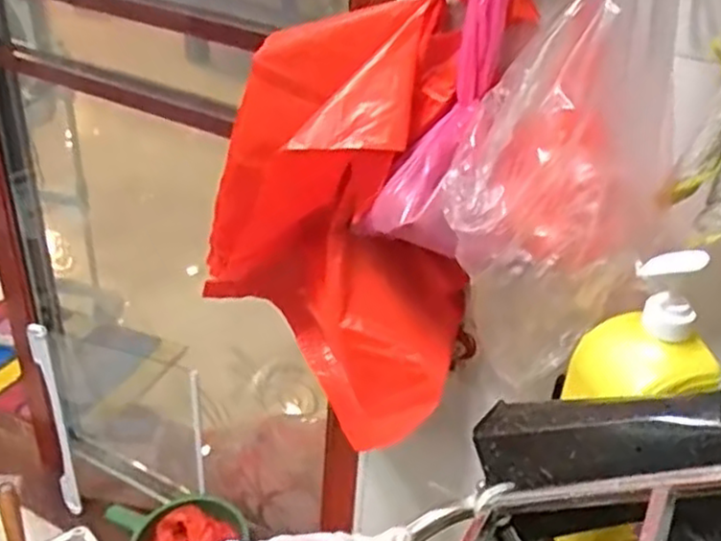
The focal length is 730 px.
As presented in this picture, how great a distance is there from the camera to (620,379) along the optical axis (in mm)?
548

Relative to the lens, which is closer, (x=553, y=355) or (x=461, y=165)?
(x=461, y=165)

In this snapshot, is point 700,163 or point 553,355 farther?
point 553,355

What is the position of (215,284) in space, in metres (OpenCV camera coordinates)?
(-0.172, 0.016, 0.877)

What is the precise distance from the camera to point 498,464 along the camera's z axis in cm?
49.0

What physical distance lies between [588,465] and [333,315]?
34.9 cm

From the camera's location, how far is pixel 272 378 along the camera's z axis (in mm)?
1525

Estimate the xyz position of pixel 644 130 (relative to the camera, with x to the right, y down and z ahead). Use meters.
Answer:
(0.198, -0.097, 0.494)

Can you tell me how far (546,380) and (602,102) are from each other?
242 mm

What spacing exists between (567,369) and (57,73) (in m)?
0.79

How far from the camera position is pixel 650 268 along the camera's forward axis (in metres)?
0.49

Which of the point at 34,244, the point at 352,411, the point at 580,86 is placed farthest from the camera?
the point at 34,244

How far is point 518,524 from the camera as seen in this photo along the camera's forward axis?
0.48 m

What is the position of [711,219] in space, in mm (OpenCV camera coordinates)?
(263, -38, 529)

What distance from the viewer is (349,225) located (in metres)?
0.70

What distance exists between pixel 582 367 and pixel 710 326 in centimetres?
15.0

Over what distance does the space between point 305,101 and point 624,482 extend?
0.44 meters

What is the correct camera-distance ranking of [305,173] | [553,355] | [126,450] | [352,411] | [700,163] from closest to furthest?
[700,163]
[553,355]
[305,173]
[352,411]
[126,450]

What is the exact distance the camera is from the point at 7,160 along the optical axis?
2000 mm

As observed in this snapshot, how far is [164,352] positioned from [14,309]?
43.1 cm

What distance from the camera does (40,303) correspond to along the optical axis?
7.143 ft

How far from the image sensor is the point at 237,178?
725 millimetres

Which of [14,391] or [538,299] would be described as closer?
[538,299]
